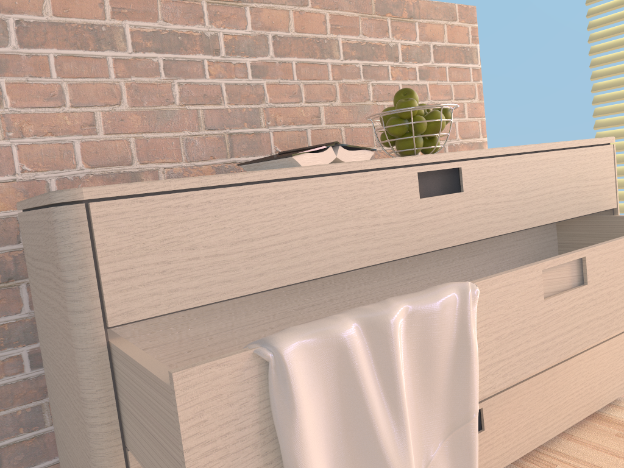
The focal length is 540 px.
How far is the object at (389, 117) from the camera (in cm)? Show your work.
Edge pixels: (386, 107), (386, 125)
True size: about 4.0 cm
Size in pixels = 125 - 107 = 18 px
Distance from the camera = focal length * true size / size in pixels = 540 * 4.0 / 18 = 120.0 cm
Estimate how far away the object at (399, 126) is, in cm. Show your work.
Edge pixels: (387, 126), (408, 126)
True size: about 4.7 cm
Size in pixels = 408 - 387 = 21 px
Distance from the camera = focal length * true size / size in pixels = 540 * 4.7 / 21 = 120.9 cm
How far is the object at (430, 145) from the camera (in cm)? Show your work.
Edge pixels: (422, 147), (442, 147)
True size: about 4.3 cm
Size in pixels = 442 - 422 = 20 px
Distance from the camera = focal length * true size / size in pixels = 540 * 4.3 / 20 = 116.1 cm
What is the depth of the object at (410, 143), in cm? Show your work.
Edge pixels: (395, 143), (423, 143)
True size: about 6.0 cm
Size in pixels = 423 - 395 = 28 px
Distance from the camera = focal length * true size / size in pixels = 540 * 6.0 / 28 = 115.7 cm
